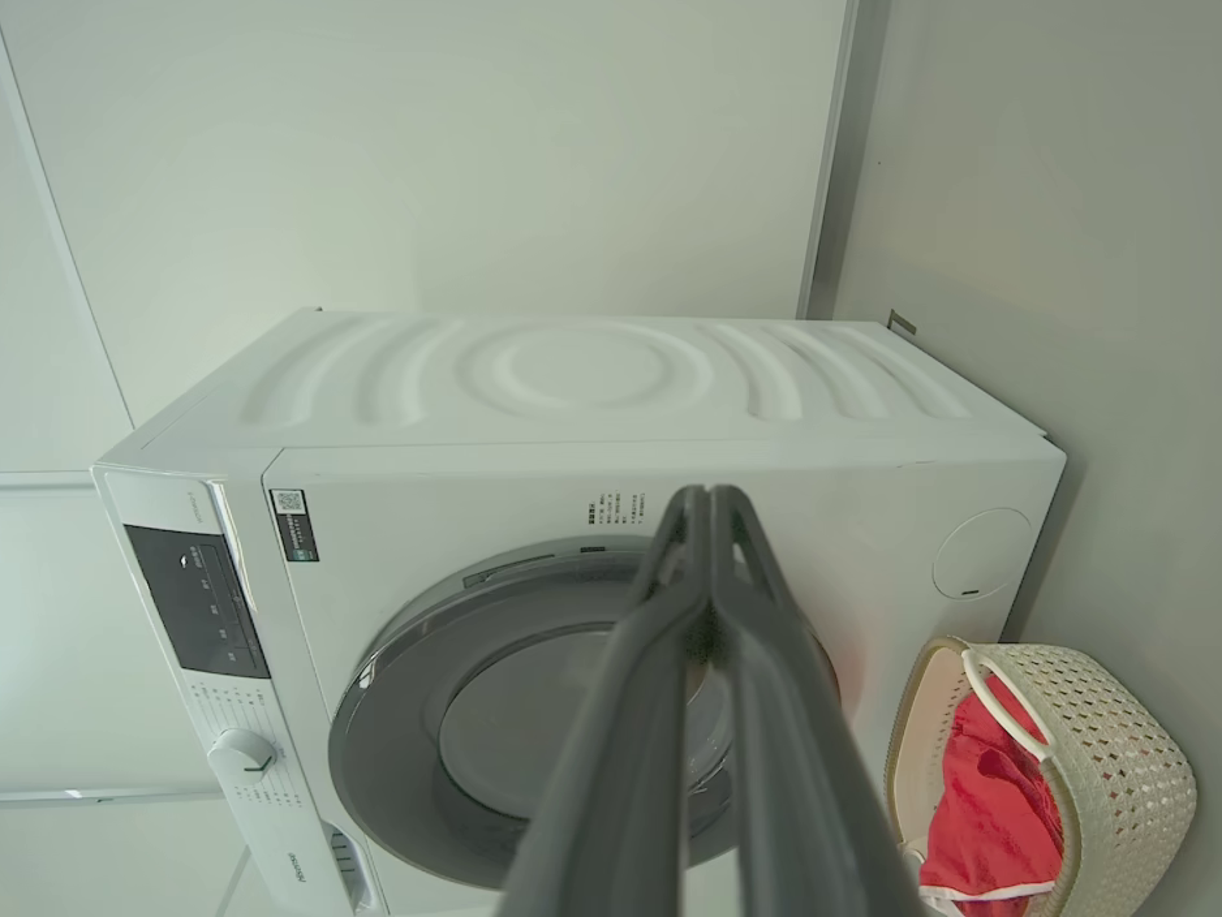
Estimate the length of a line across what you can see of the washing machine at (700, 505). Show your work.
Real size ≈ 73.8 cm
Opposite edges: (177, 684), (1001, 404)
Size in pixels = √((1001 - 177)² + (684 - 404)²) = 870 px
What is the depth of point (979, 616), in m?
0.612
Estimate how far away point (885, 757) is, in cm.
68.2
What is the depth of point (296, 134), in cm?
83.1
